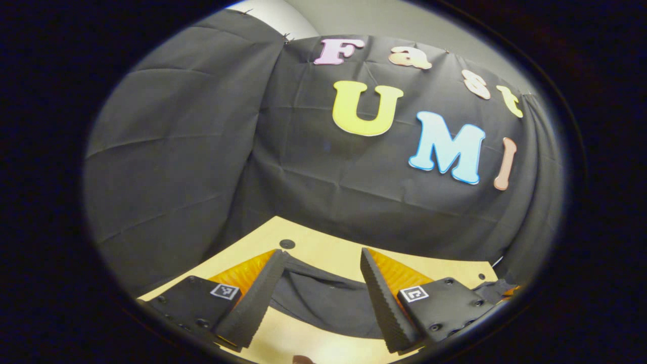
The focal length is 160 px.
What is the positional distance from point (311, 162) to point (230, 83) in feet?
2.569

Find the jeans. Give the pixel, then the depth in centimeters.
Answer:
(323, 303), 30.9 centimeters

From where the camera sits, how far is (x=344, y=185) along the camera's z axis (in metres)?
0.808

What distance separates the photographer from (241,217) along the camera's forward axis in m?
1.148

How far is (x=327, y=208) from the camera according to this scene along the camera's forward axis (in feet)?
2.791

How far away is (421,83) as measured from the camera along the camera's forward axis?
0.597m

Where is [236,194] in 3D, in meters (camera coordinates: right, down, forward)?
(-0.624, 0.084, 1.068)

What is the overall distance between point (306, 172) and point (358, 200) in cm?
33.5

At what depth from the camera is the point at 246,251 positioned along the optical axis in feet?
1.529

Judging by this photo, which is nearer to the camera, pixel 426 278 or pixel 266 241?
pixel 426 278

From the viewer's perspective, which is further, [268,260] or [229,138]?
[229,138]

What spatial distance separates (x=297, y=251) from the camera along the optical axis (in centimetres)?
52.7

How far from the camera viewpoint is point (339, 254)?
1.795 feet

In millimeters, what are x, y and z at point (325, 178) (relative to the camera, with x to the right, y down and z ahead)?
(17, -36, 849)

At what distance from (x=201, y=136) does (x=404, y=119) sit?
1071mm

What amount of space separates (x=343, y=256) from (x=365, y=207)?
318mm

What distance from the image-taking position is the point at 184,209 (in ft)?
2.156

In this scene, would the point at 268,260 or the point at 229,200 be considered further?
the point at 229,200

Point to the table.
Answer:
(323,253)
